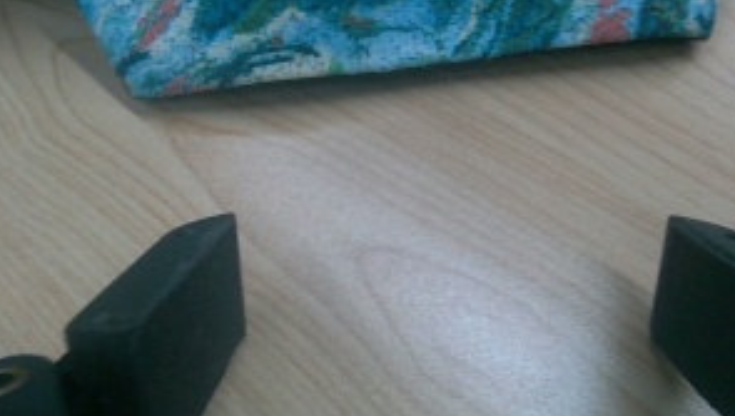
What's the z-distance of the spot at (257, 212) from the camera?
around 11.6 centimetres
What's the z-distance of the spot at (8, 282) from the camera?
around 11.2 centimetres
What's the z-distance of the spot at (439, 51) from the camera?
around 12.5 centimetres
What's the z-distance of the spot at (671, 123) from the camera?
around 12.1 centimetres
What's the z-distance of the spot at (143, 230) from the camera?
around 11.6 centimetres
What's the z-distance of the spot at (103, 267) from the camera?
around 11.2 centimetres
